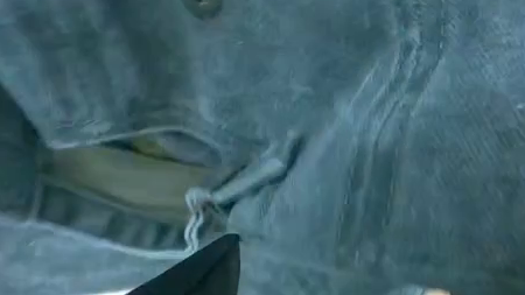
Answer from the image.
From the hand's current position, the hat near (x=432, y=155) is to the right.
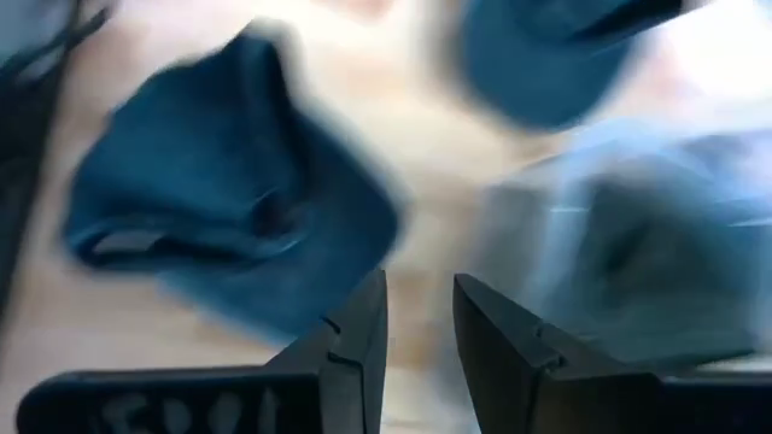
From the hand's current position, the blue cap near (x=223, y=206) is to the left.
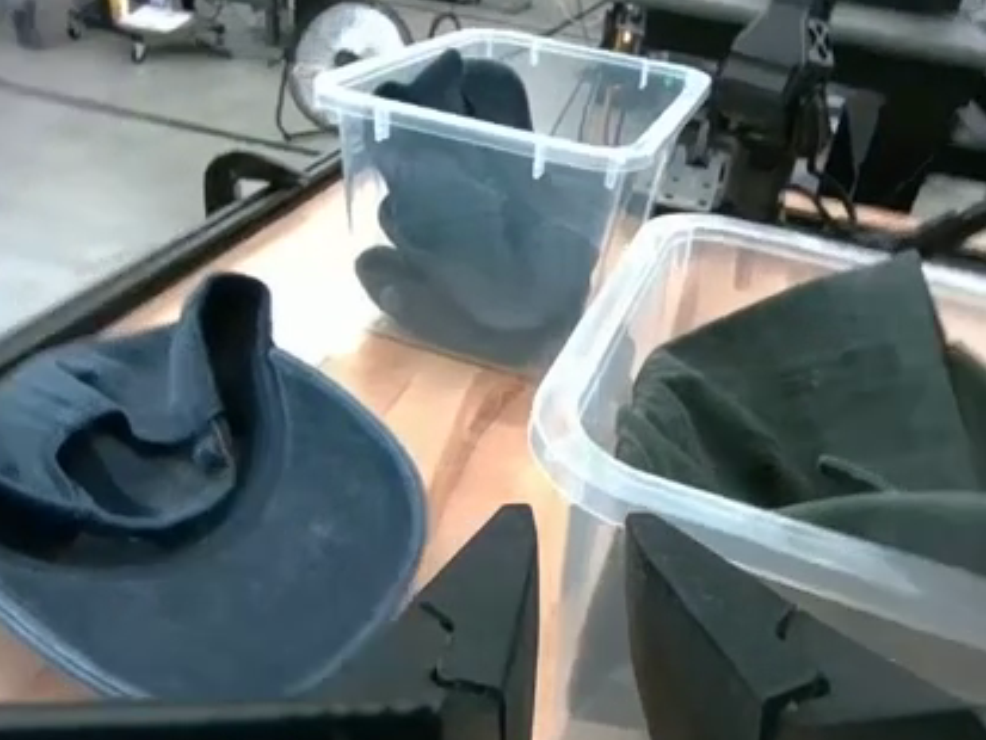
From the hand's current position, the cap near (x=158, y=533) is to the left.
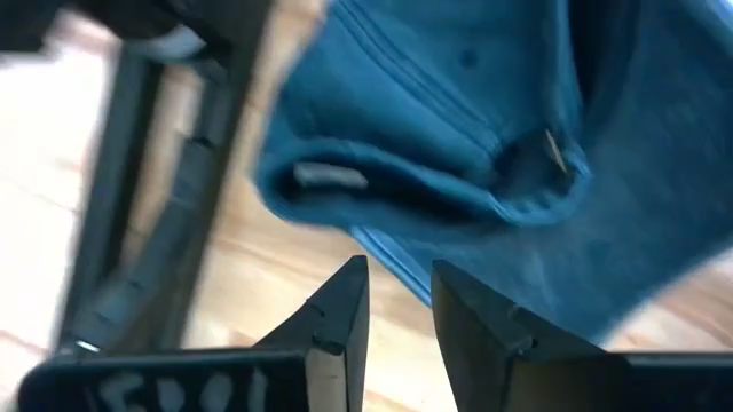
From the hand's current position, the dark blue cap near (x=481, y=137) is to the right.
